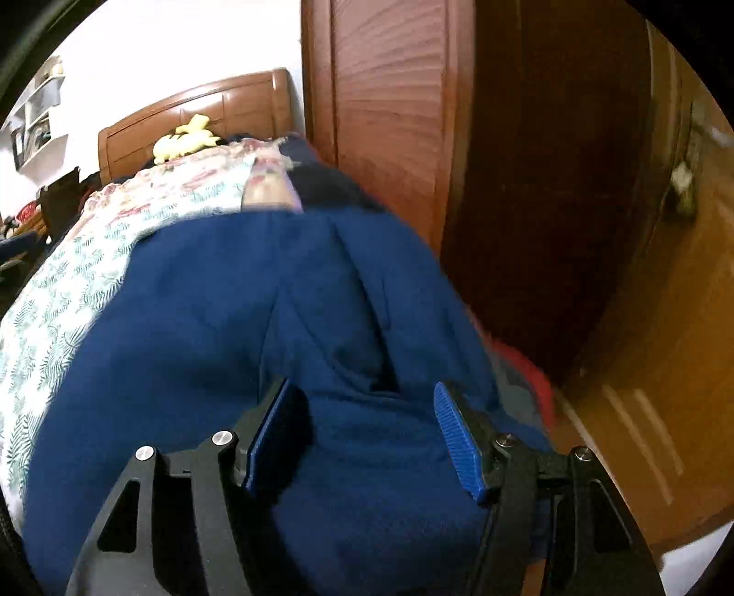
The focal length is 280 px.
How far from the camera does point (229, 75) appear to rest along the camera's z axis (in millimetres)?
1172

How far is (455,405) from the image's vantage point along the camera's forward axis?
3.53 inches

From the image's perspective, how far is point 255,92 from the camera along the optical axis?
4.253ft

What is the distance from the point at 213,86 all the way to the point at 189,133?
1.116 feet

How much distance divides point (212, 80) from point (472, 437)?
2.00 m

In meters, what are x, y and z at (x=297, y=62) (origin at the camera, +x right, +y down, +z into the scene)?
(-0.423, -1.517, 1.279)

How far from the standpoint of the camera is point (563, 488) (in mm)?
53

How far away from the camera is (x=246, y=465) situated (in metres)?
0.06

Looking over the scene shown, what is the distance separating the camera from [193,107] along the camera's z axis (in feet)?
3.88

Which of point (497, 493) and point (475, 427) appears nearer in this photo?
point (497, 493)

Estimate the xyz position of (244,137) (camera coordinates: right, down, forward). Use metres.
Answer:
(-0.673, -0.928, 1.307)

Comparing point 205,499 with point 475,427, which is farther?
point 475,427

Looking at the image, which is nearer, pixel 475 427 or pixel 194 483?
pixel 194 483

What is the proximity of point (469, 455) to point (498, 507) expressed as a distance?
0.02 m

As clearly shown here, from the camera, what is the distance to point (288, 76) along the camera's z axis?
1316 millimetres

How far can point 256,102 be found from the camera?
4.376 ft
